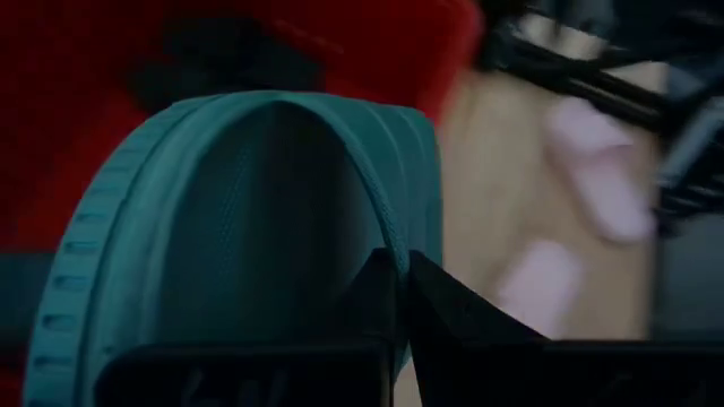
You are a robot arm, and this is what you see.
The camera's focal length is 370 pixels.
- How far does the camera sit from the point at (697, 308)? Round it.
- 54 cm
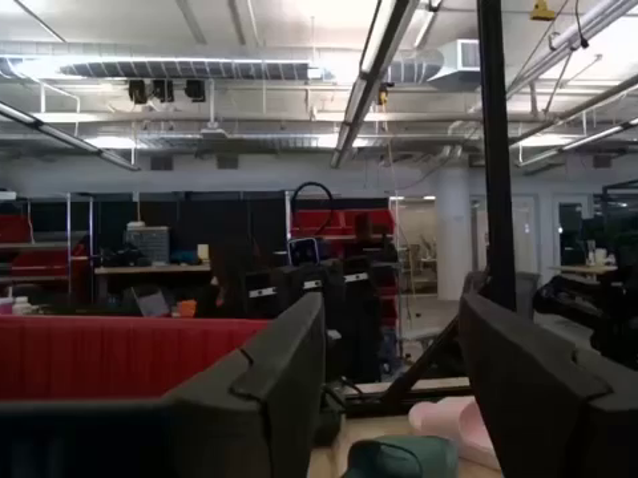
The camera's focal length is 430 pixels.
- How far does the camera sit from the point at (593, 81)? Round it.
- 400 cm
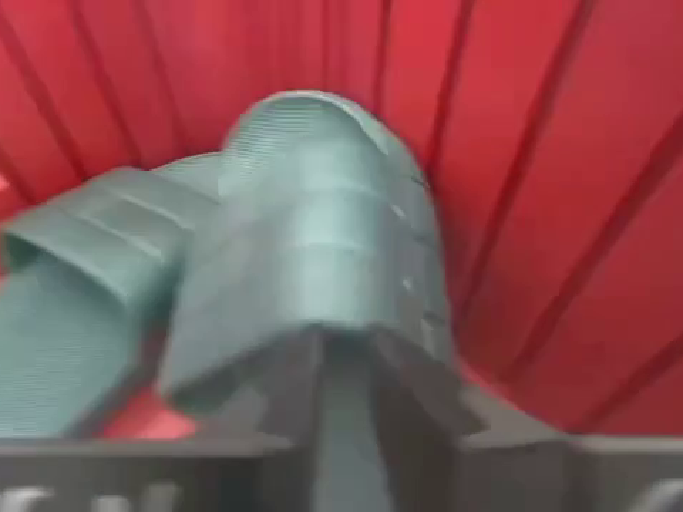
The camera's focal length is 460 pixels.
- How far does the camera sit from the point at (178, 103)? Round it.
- 27 cm
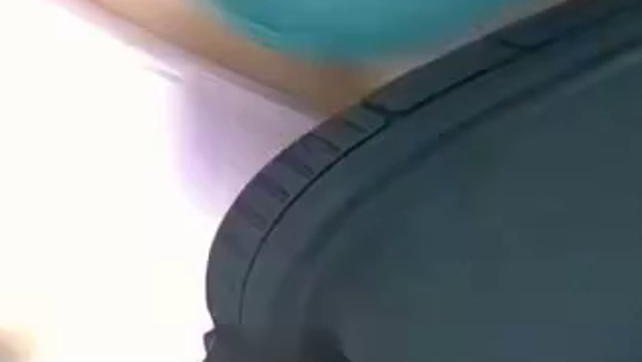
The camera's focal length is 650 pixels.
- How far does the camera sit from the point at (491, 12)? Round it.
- 18 cm
